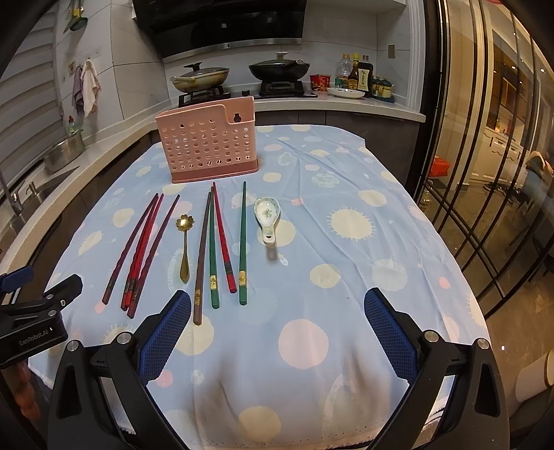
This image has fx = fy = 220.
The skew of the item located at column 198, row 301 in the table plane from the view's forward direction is 7 degrees.
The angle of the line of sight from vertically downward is 48 degrees.
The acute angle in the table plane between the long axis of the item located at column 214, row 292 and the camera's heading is 12 degrees.
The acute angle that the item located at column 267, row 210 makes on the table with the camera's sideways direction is 86 degrees.
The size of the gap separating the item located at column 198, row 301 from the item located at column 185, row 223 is 0.009 meters.
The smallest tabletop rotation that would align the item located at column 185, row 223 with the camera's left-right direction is 77 degrees.
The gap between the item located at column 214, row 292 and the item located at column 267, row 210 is 0.060 meters.
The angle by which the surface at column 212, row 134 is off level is 89 degrees.
